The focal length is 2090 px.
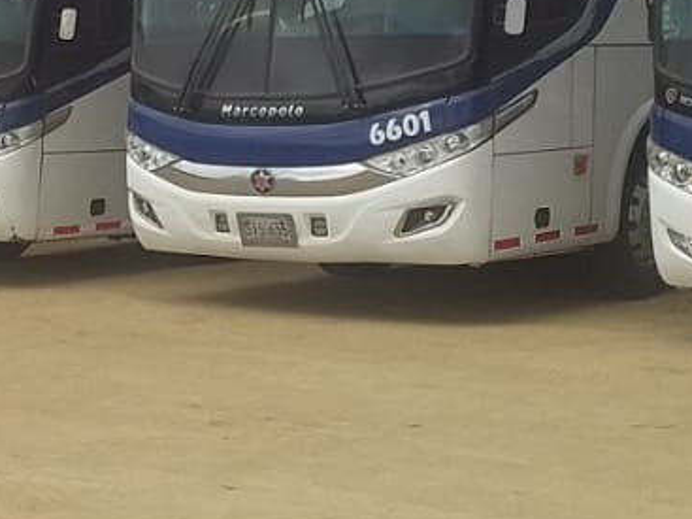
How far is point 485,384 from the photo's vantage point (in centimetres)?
916

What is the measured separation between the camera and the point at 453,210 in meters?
10.5

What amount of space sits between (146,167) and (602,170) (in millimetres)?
2421

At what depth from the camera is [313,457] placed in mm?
7562

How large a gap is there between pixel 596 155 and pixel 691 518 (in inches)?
188

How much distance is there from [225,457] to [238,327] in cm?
341

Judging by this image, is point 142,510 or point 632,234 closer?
point 142,510

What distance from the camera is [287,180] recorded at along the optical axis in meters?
10.7

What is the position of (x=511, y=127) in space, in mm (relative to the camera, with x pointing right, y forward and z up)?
(819, 10613, 662)

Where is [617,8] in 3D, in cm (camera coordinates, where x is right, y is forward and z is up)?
(143, 1136, 134)

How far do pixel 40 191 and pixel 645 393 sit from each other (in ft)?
14.6

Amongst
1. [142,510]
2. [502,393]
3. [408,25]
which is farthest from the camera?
[408,25]

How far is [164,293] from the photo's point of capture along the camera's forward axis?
1241 centimetres

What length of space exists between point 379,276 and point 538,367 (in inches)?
139

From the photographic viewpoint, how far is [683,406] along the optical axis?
8.62 meters

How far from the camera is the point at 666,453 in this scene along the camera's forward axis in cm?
769

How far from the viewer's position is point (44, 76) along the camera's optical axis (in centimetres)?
1210

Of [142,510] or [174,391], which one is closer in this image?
[142,510]

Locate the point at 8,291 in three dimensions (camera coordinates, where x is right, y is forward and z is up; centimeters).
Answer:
(-203, 1252, -20)

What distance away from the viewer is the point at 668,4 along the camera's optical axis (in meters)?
9.83

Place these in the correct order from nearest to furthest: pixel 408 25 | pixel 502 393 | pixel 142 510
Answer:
pixel 142 510
pixel 502 393
pixel 408 25

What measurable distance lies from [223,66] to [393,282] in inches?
92.8

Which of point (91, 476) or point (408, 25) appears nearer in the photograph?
point (91, 476)
